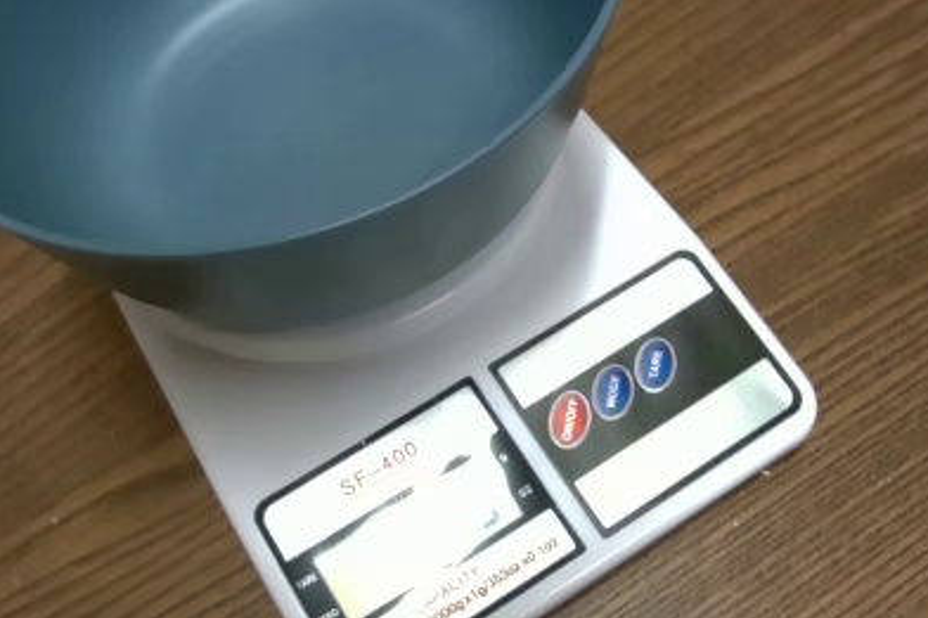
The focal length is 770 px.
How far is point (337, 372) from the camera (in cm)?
21.1
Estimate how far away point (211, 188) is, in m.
0.218
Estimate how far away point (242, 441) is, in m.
0.206
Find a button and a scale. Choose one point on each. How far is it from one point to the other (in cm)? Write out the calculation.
Button: at (571, 408), depth ~ 20.7 cm
Scale: at (455, 446), depth ~ 20.4 cm
Offset across the image ~ 3.3 cm
Depth offset = 20.7 - 20.4 = 0.3 cm
Straight-line distance = sqrt(offset across the image**2 + depth offset**2) = sqrt(3.3**2 + 0.3**2) = 3.3 cm
